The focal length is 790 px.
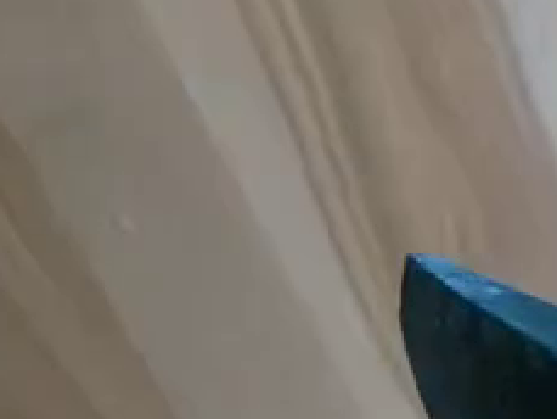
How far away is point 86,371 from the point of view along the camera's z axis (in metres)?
0.164

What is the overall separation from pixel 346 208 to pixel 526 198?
2.13 inches

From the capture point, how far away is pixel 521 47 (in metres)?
0.199

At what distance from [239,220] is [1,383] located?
6.0 centimetres

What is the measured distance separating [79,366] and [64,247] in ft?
0.089

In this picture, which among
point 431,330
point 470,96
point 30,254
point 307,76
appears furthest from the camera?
point 470,96

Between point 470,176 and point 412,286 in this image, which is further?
point 470,176

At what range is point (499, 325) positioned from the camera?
0.090 meters

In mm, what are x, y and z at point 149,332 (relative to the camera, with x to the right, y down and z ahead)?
(-28, 26, 169)

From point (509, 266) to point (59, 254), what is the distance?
0.394 feet

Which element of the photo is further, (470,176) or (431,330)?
(470,176)

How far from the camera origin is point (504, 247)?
0.216 m

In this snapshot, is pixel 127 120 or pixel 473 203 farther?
pixel 473 203

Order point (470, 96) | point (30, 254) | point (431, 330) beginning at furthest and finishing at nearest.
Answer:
point (470, 96), point (30, 254), point (431, 330)

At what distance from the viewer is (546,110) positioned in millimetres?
209

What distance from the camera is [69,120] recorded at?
0.479 feet

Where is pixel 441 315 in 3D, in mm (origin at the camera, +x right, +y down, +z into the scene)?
(19, 12, 102)

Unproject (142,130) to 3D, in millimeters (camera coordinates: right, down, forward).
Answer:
(-27, -16, 154)

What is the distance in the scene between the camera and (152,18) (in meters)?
0.148

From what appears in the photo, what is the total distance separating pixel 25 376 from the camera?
15.7cm

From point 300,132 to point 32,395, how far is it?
7.9cm

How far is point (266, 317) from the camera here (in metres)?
0.184

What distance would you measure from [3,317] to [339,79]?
0.284 feet
